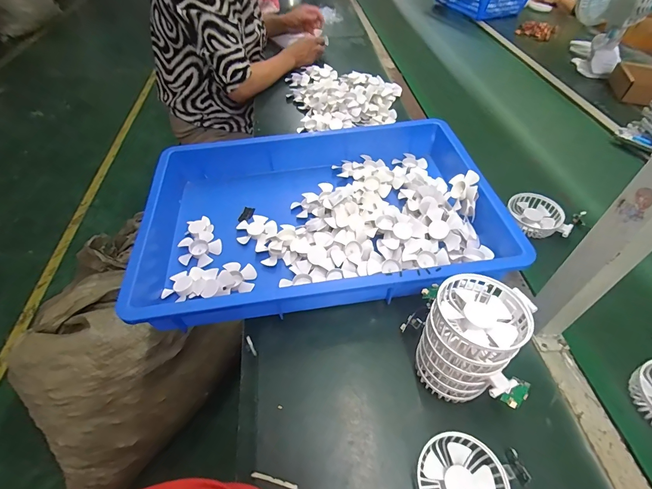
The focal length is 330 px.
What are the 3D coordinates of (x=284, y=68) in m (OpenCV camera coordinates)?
(-0.116, -0.497, 0.933)

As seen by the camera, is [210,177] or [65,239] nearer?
[210,177]

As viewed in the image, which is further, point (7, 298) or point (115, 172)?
point (115, 172)

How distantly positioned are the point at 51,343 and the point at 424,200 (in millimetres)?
879

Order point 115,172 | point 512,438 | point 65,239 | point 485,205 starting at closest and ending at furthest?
1. point 512,438
2. point 485,205
3. point 65,239
4. point 115,172

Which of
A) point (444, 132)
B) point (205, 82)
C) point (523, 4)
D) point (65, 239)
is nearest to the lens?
point (444, 132)

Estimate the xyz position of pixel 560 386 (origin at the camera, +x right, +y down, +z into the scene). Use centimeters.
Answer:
(29.3, 17.8, 41.5)

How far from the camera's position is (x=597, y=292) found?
14.95 inches

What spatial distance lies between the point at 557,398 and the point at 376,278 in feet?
0.86

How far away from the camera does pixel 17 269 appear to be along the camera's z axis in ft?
4.39

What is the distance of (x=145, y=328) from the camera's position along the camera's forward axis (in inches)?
32.53

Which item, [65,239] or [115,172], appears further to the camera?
[115,172]

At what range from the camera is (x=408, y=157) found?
686 mm

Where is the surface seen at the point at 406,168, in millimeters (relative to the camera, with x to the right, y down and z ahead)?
(163, -154, 669)

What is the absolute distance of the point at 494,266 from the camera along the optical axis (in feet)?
1.49

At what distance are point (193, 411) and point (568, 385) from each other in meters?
0.92

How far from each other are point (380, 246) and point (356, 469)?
11.40 inches

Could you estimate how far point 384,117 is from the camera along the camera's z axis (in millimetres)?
796

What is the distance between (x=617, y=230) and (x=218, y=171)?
2.015 ft

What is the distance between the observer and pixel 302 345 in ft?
1.53

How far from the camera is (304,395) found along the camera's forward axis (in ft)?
1.41

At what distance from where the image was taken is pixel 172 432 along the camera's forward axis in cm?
91.8

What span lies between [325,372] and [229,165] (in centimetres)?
43.4
